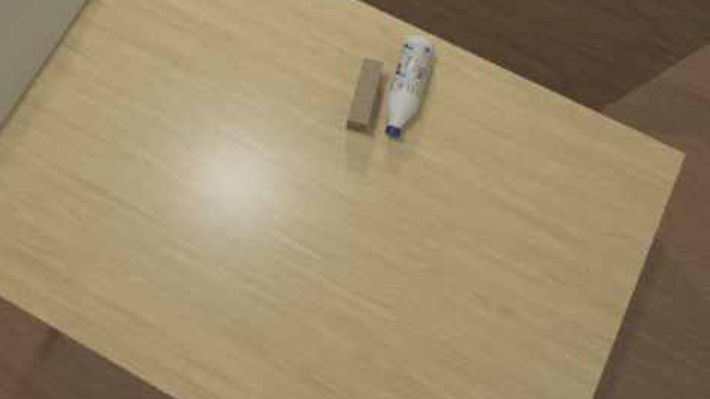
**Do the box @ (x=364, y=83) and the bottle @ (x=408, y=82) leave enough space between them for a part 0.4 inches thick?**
Yep.

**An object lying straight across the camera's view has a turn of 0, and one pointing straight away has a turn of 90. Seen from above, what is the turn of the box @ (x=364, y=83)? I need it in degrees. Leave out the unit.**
75

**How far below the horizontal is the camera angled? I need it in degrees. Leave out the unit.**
81

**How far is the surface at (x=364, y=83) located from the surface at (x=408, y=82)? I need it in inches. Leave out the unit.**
3.3

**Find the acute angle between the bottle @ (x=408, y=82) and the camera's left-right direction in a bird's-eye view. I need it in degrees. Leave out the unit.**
73

